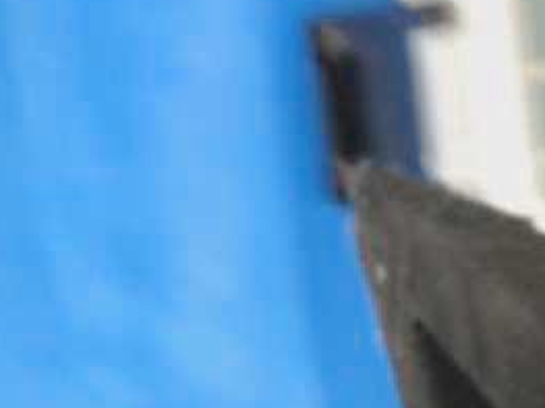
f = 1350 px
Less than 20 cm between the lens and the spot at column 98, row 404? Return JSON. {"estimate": false}
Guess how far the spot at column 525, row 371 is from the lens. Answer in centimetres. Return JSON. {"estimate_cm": 10.3}
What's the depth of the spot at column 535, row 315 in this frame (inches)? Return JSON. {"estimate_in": 4.1}
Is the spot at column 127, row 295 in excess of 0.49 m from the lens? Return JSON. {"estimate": false}
